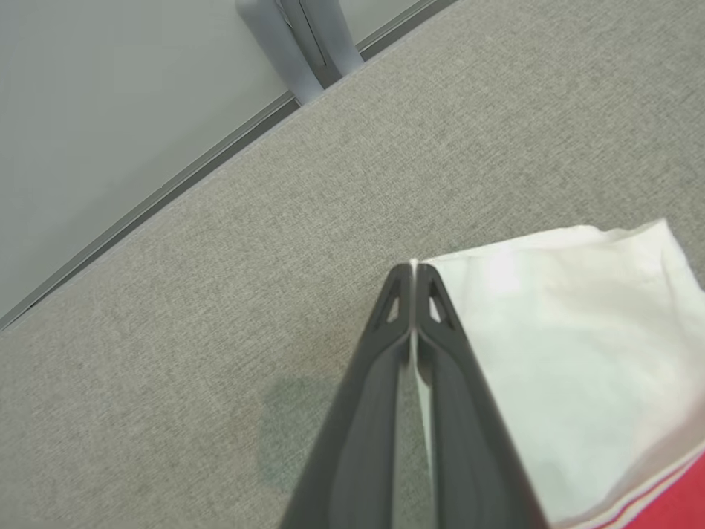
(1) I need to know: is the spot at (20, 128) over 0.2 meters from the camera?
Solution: yep
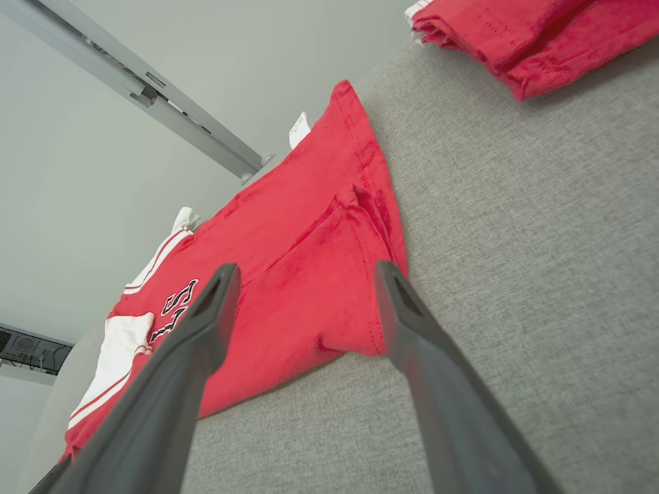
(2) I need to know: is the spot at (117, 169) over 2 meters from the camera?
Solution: nope
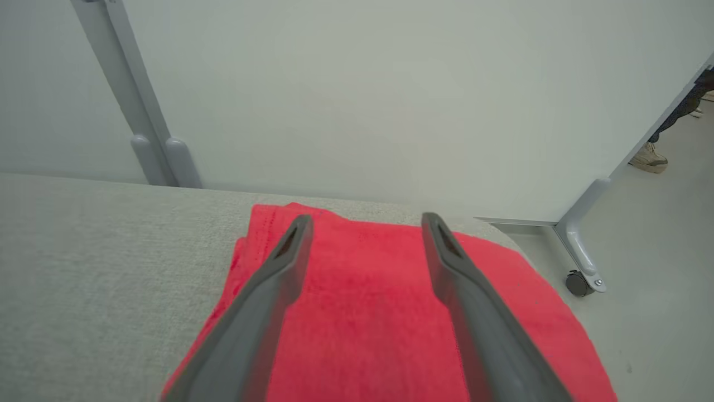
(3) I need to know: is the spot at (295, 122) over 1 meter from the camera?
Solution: nope
